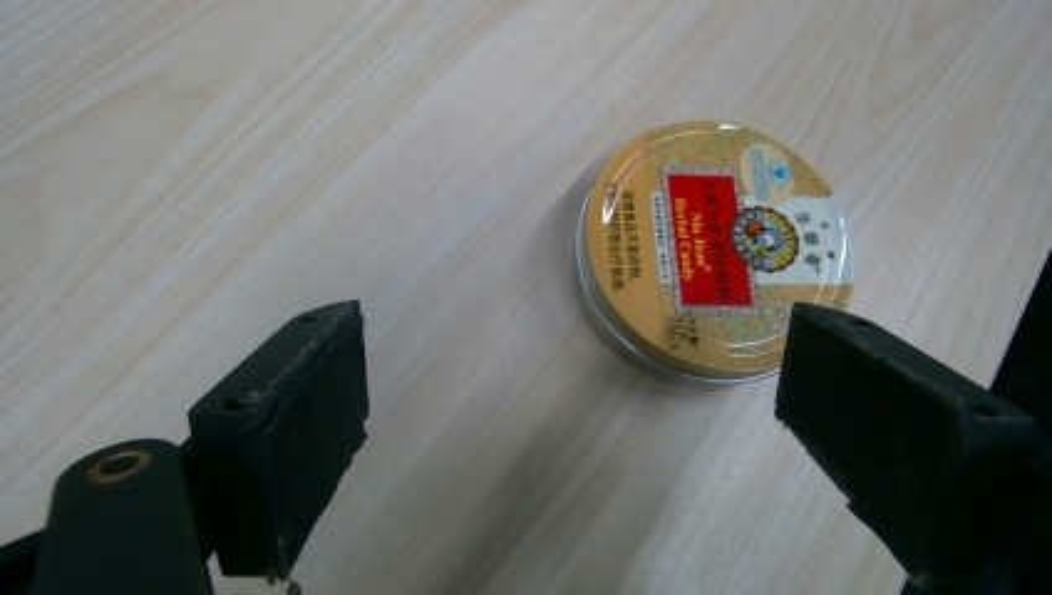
Q1. The round gold candy tin @ 713,244 width (m)?
A1. 0.070 meters

Q2. Find the depth of the round gold candy tin @ 713,244. Measure in m.
A2. 0.136 meters

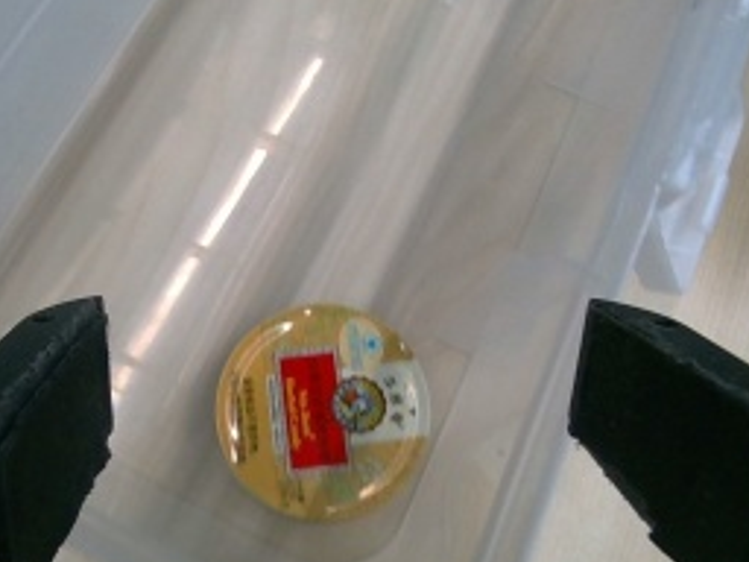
Q3. Find the depth of the round gold candy tin @ 323,393. Measure in m.
A3. 0.205 meters

